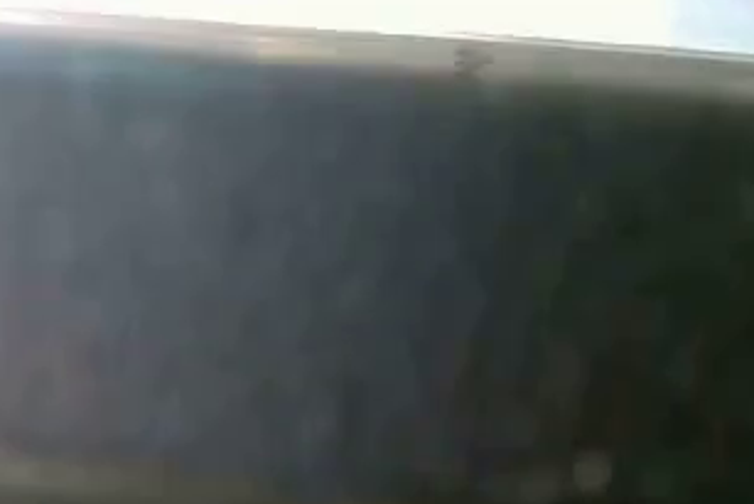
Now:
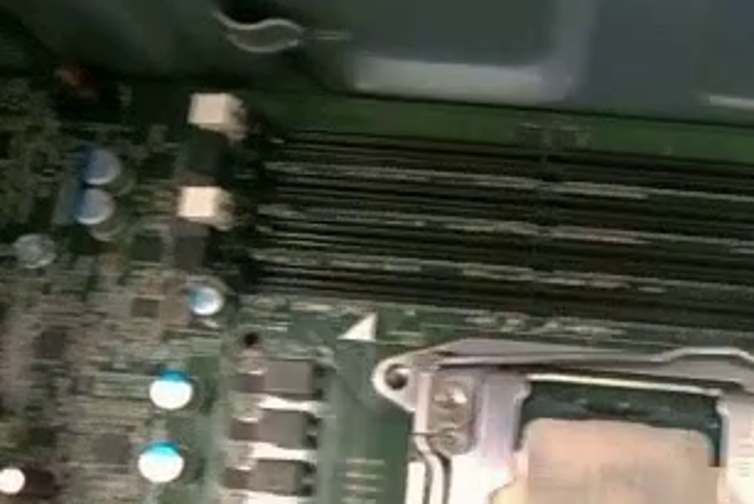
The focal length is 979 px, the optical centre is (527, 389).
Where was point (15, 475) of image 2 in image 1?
out of view
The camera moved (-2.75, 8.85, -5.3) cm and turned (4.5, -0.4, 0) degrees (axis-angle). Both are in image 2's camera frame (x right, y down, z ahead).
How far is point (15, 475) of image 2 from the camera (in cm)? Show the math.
In image 1: out of view, so can't triangulate
Estimated depth ≈ 19.1 cm
